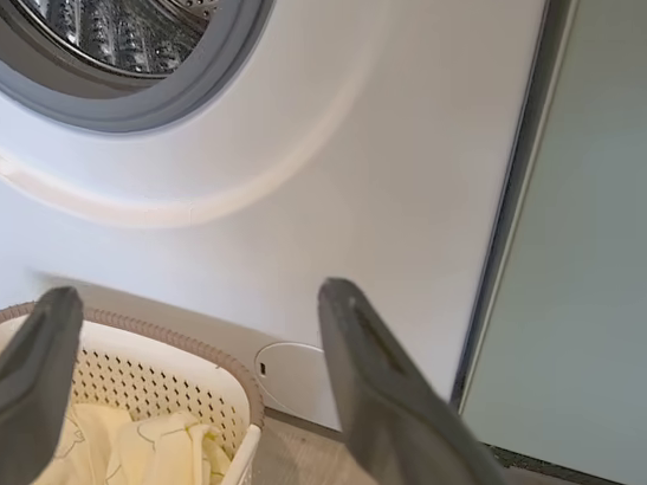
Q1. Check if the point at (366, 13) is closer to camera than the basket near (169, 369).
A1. Yes

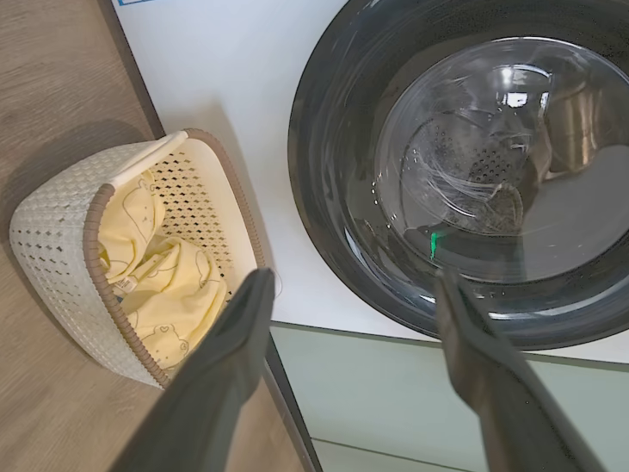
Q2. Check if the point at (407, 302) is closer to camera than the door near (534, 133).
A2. No

